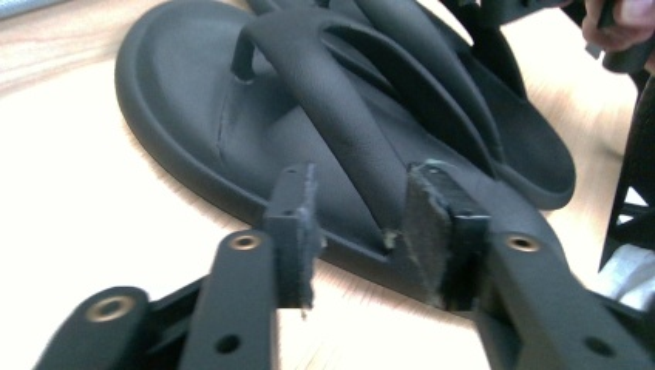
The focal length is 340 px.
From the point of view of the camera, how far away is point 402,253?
160 mm

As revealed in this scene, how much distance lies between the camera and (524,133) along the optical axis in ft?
0.867

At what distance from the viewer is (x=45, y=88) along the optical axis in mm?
156

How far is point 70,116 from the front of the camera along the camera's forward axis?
15.6cm

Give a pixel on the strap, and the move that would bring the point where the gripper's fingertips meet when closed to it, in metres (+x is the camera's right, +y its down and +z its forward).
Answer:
(348, 131), offset (-0.002, -0.023, 0.023)

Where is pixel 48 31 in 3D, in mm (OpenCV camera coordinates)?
(-140, -77, 167)

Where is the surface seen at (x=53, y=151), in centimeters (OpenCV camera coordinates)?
(-12.2, -1.5, 14.7)

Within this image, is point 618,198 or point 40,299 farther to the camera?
point 618,198

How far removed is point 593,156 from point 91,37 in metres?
0.413

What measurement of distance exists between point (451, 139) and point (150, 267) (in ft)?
0.598

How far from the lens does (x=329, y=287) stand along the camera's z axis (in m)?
0.171

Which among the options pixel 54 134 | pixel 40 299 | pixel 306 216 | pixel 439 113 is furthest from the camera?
pixel 439 113

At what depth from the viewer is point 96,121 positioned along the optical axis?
0.523 ft

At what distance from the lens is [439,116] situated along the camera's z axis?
207mm

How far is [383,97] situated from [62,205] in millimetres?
178

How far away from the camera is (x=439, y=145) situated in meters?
0.215

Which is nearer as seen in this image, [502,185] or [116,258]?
[116,258]

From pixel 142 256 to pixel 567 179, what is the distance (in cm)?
28.8
